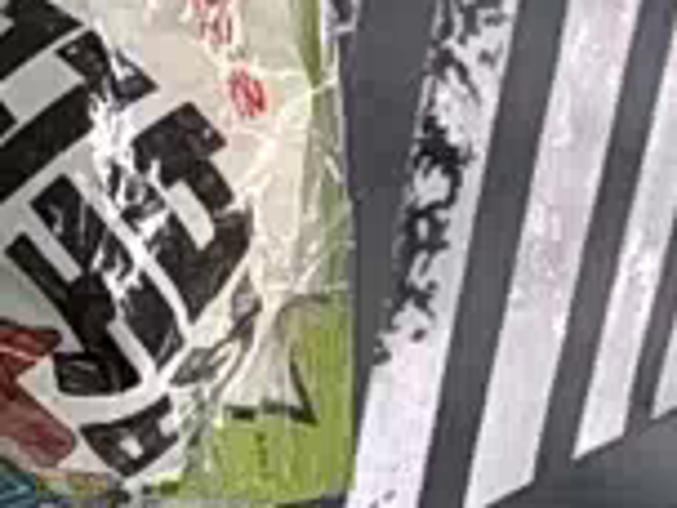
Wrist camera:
Tell me how far into the scene the spot at [630, 131] sits, measured from the camera. About 359 centimetres
Tell me how far into the scene the spot at [416, 33] sits, measured from the camera. About 227 centimetres
Tell me how far into the scene the spot at [541, 372] sits, measured from the camera. About 343 centimetres
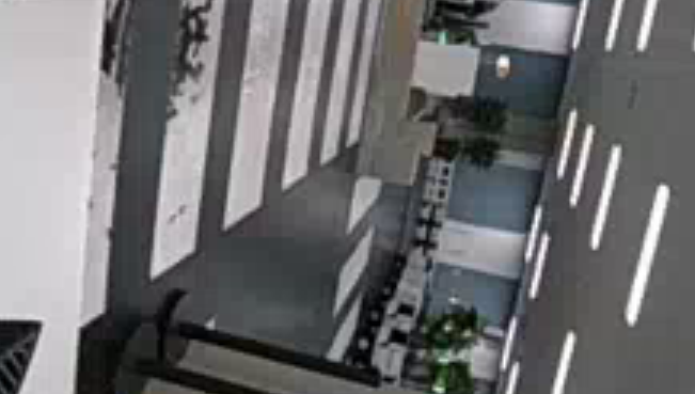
Tell me how far into the scene the spot at [488, 184] sits, measured from the camera. About 1333 centimetres
Tell me how far into the scene the spot at [261, 68] sits, measured from the camera. About 333 centimetres
Tell me how far into the scene the spot at [533, 104] sits, measured from the camera. About 1294 centimetres
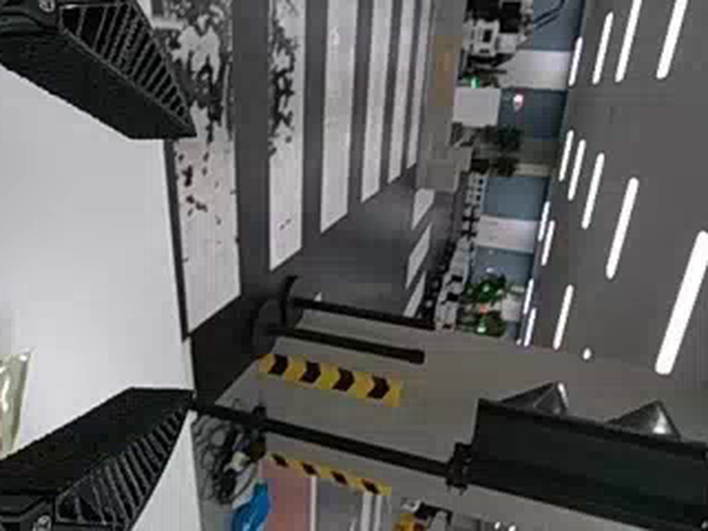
Tell me how far into the scene the spot at [669, 195] sits, measured from the camera. About 444 centimetres
Tell me how far into the scene the spot at [394, 271] sits, measured from the camera. About 610 centimetres
Tell me how far into the scene the spot at [574, 138] sits, measured from the camera. About 1068 centimetres
